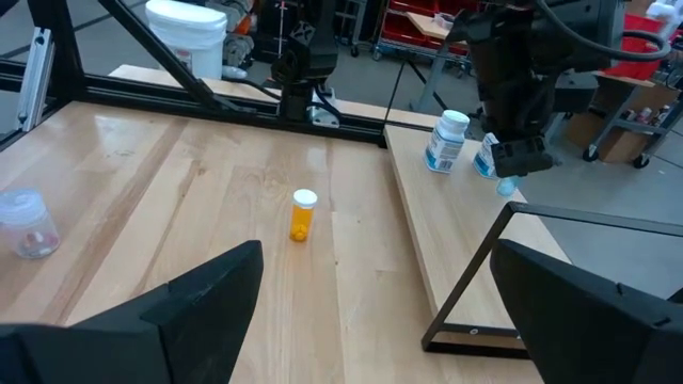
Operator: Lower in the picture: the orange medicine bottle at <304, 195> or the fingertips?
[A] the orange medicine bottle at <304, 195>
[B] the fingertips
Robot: [B] the fingertips
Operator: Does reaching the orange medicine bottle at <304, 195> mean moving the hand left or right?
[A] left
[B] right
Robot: [A] left
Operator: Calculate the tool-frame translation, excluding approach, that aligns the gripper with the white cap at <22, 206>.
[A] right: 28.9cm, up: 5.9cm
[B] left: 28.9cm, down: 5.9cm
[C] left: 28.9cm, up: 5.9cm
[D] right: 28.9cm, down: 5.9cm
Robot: [B] left: 28.9cm, down: 5.9cm
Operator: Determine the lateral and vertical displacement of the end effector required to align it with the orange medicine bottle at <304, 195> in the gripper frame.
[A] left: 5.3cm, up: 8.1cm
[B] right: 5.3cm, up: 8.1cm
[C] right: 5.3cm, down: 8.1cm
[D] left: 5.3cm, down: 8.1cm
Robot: [D] left: 5.3cm, down: 8.1cm
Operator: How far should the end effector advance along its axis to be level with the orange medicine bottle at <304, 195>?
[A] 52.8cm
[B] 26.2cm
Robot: [B] 26.2cm
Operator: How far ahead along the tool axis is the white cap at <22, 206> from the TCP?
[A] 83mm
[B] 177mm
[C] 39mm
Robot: [B] 177mm
